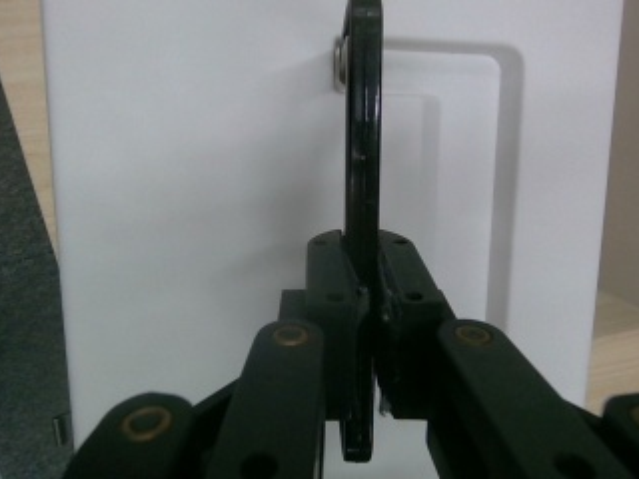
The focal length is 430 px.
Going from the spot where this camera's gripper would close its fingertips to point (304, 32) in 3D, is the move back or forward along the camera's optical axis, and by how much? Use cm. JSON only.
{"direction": "forward", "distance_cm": 5.1}

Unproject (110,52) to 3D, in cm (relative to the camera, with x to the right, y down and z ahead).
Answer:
(-7.6, -6.8, 15.6)

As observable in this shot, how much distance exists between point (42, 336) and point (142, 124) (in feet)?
3.045

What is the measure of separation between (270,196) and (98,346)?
0.314 feet

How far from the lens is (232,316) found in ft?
0.600

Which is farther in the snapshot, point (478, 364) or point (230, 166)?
point (230, 166)

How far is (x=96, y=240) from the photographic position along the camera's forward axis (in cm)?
17.0

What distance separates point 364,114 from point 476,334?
4.9 cm

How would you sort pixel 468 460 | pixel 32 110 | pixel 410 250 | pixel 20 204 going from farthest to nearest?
1. pixel 20 204
2. pixel 32 110
3. pixel 410 250
4. pixel 468 460

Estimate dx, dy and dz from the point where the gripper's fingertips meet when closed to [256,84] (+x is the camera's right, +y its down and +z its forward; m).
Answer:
(-0.033, -0.066, 0.053)

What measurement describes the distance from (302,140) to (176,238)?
2.52 inches

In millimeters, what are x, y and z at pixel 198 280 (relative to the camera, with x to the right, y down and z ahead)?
(-50, 17, 178)

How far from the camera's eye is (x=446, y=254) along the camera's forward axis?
7.45 inches

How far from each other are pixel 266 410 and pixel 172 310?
13.5 centimetres

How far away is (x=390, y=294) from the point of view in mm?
86

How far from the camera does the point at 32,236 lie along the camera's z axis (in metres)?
0.846

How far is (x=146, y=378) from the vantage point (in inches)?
7.23

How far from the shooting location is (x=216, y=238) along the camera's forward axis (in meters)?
0.175

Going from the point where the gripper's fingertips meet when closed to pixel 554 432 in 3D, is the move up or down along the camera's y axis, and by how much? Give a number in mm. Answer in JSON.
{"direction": "down", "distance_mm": 17}

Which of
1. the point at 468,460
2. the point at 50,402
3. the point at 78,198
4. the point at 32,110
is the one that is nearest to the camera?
the point at 468,460

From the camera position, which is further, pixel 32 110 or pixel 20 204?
pixel 20 204

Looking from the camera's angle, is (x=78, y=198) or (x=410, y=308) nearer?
(x=410, y=308)

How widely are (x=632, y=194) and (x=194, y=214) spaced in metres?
0.198

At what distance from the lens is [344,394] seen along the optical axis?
0.079 m

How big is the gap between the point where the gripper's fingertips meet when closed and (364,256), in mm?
16

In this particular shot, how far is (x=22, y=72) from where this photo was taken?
0.208 m

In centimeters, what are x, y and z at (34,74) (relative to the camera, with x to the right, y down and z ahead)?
(-14.1, -8.2, 21.0)
